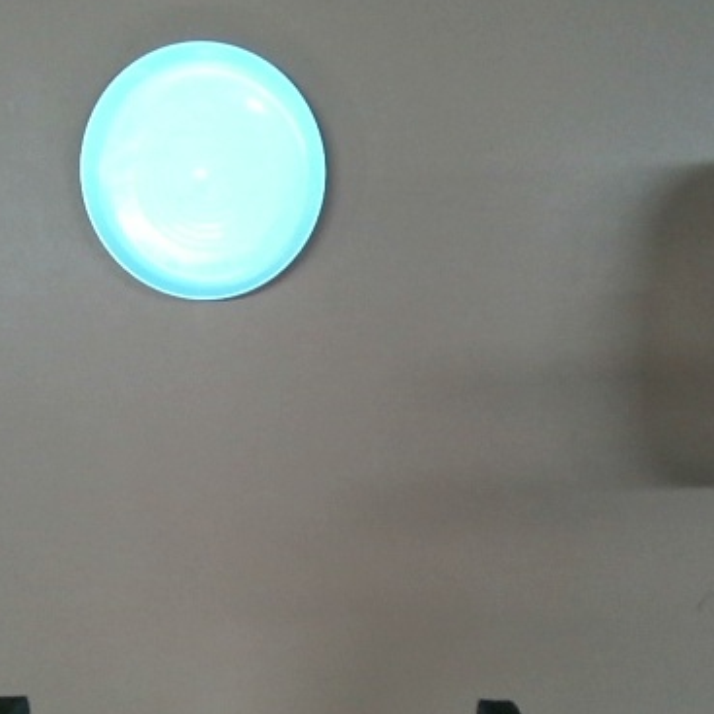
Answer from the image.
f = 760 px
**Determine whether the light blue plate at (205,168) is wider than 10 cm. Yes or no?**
yes

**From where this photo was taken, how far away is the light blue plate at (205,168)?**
approx. 577 mm

